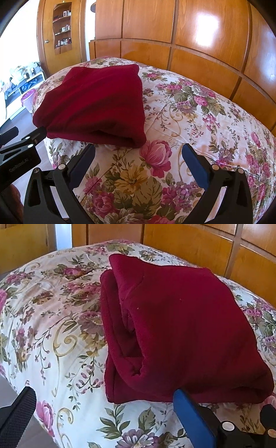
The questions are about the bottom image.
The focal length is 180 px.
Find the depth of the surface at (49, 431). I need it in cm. 22.8 centimeters.
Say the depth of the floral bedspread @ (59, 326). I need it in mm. 236 millimeters.
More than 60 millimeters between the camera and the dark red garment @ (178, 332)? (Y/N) Y.
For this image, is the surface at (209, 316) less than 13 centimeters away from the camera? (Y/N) N.
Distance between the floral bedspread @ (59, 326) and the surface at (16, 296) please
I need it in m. 0.138 meters.
